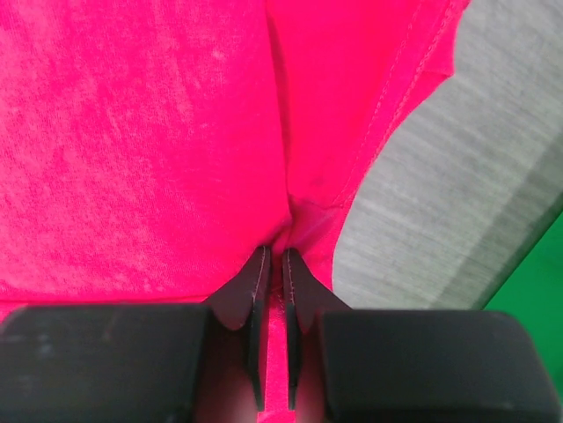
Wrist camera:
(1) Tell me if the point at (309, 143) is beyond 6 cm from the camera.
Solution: Yes.
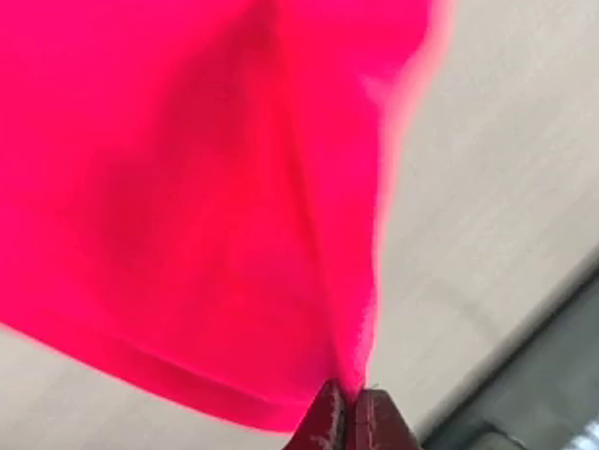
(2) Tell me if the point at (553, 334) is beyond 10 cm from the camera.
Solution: Yes.
